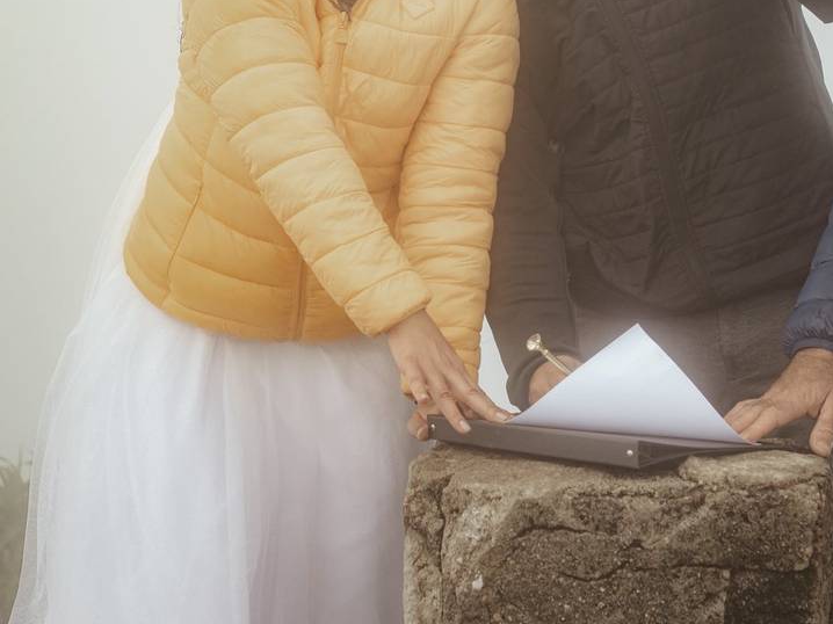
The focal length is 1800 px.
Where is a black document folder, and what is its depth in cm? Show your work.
Location: (582, 443)
Opposite edges: (429, 433), (781, 447)
Apparent span = √((781 − 429)² + (447 − 433)²) = 352 px
Actual span ≈ 31.7 cm
Distance = focal length × actual span ÷ apparent span = 1800 × 31.7 ÷ 352 = 162.1 cm
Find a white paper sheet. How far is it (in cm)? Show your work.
Location: (631, 397)
Opposite edges: (515, 418), (745, 441)
Apparent span = √((745 − 515)² + (441 − 418)²) = 231 px
Actual span ≈ 20.9 cm
Distance = focal length × actual span ÷ apparent span = 1800 × 20.9 ÷ 231 = 162.9 cm
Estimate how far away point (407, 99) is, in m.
1.93
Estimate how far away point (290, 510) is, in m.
1.99
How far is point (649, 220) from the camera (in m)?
2.17
